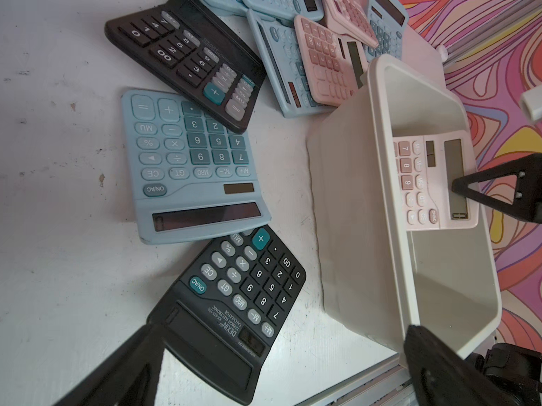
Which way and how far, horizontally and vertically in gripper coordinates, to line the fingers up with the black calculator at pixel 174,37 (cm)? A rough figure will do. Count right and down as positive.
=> -11, -12
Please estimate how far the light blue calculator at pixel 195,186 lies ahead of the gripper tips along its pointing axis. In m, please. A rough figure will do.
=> 0.15
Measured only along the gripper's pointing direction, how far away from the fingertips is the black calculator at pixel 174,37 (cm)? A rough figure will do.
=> 19
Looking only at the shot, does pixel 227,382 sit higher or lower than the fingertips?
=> lower
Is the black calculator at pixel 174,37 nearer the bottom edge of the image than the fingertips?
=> no
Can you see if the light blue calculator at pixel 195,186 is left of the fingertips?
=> yes
